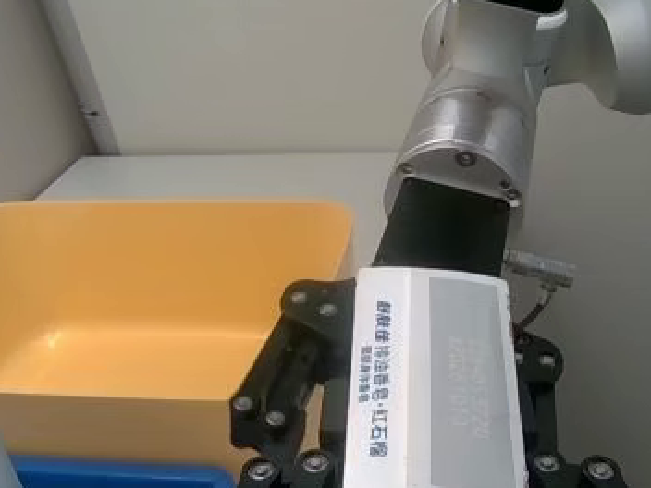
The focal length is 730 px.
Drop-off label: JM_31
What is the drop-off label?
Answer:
JM_31
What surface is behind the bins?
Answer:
A plain white or light grey surface
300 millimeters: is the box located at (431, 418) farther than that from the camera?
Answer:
No.
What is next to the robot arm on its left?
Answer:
A yellow-orange bin is to the left of the robot arm.
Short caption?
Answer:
Robot gripper with a soap box beside a bin
